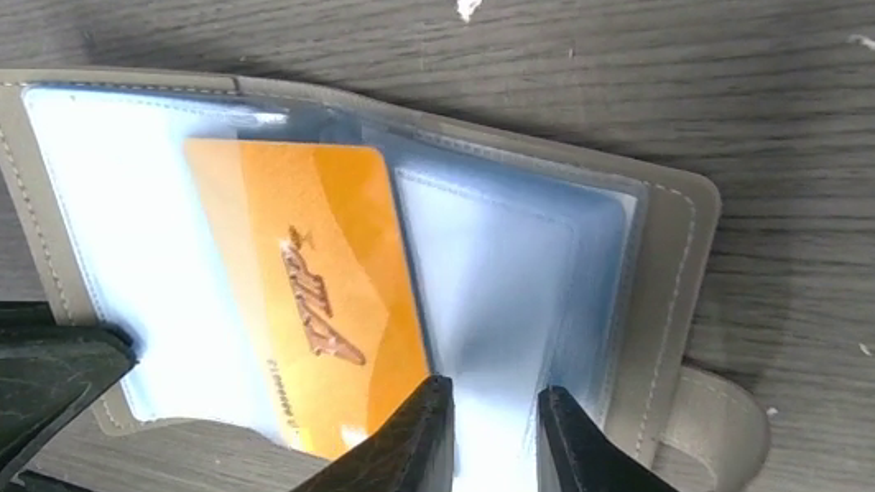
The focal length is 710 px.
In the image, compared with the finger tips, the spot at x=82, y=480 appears lower.
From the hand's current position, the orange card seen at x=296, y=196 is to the left.
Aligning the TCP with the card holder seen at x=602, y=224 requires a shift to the right.
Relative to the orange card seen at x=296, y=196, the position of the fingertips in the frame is lower.
